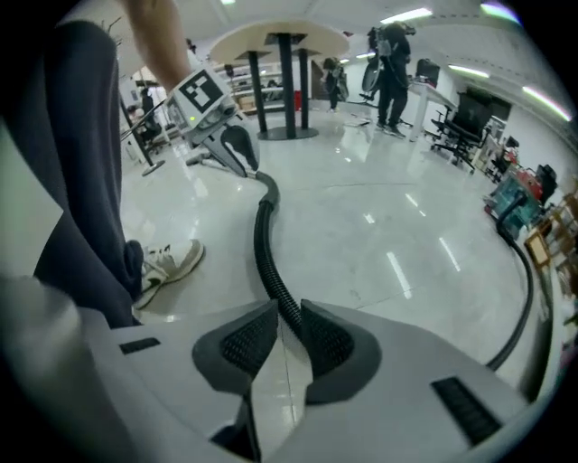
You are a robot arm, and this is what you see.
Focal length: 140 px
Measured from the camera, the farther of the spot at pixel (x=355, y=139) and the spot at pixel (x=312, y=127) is the spot at pixel (x=312, y=127).
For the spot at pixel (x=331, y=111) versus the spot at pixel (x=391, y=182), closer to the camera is the spot at pixel (x=391, y=182).
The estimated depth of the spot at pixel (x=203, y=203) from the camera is 18 inches.
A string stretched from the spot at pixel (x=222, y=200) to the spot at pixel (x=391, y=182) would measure 28 inches.
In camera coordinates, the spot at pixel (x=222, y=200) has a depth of 18 inches.
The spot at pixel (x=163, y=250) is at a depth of 10 inches.
